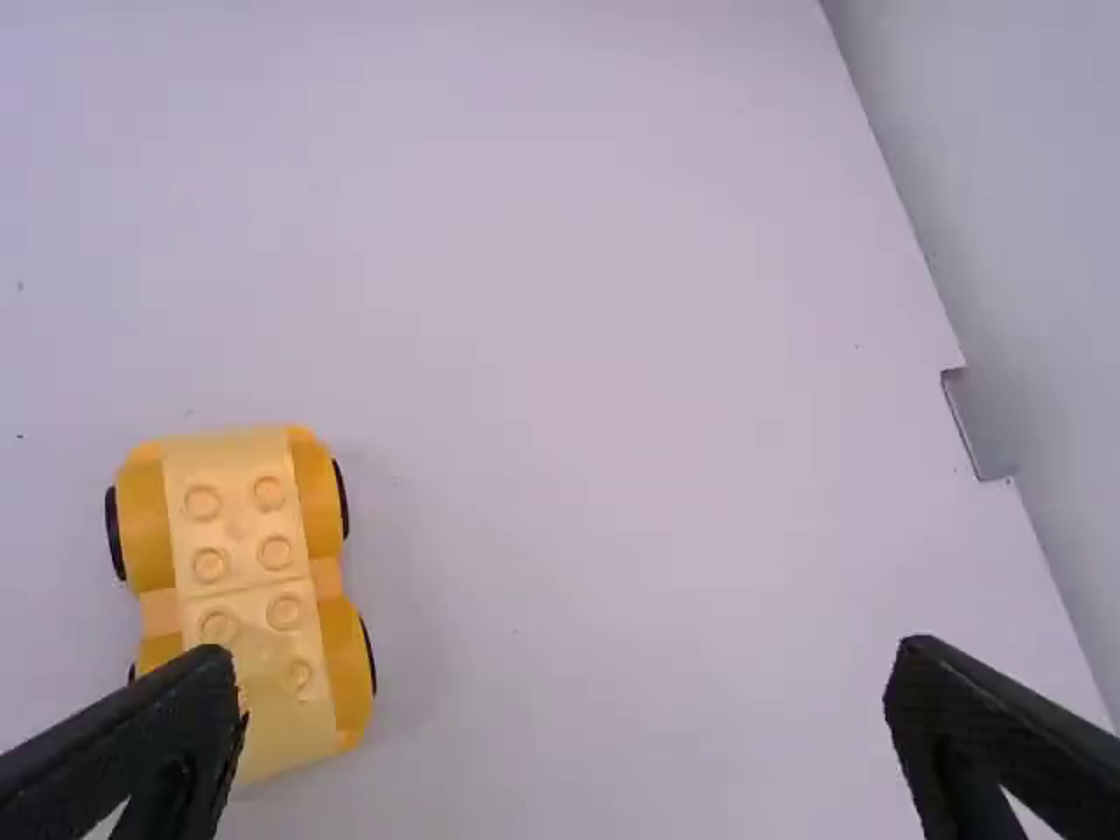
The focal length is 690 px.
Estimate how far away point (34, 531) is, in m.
0.191
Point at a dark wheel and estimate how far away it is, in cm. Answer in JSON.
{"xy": [111, 494], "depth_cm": 18.0}
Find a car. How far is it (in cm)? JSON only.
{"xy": [228, 525], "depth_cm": 17.5}
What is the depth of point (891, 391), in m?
0.361
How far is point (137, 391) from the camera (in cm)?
21.2
